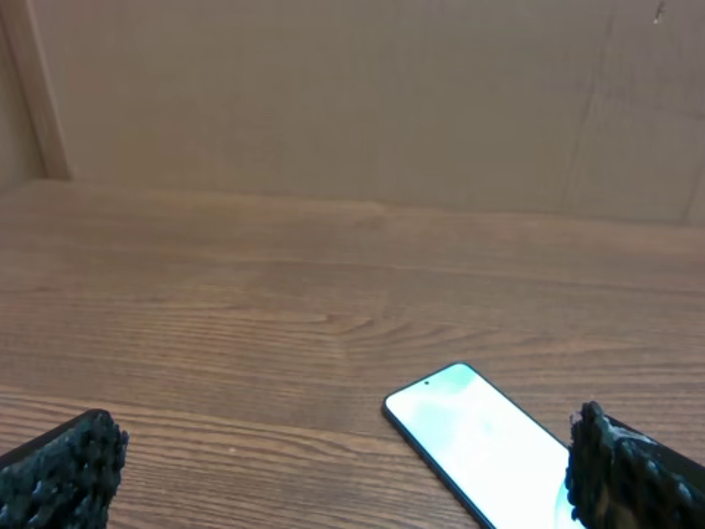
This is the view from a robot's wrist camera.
With respect to the gripper tips, the lateral displacement of the phone is 8 cm right.
The forward distance from the fingertips along the approach axis to the phone is 13 cm.
